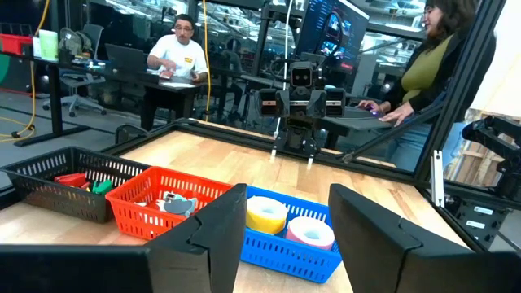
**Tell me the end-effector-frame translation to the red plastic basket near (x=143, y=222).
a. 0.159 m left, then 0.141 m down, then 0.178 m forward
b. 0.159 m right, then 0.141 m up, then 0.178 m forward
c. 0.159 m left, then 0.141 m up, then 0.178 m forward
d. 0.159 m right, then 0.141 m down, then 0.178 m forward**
a

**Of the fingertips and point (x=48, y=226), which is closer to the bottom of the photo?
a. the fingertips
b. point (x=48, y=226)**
b

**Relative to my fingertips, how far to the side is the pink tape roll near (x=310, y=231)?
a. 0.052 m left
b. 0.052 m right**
b

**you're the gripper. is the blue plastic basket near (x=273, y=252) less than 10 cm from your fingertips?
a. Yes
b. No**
b

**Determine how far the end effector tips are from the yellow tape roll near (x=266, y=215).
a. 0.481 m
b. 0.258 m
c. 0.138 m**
b

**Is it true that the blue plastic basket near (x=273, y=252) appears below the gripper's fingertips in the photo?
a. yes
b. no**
a

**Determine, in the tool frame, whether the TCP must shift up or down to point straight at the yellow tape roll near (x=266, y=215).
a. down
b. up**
a

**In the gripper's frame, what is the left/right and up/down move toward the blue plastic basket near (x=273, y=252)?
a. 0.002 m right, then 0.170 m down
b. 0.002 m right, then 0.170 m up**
a

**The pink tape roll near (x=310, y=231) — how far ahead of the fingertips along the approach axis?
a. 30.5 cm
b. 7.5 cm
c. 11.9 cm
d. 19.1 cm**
d

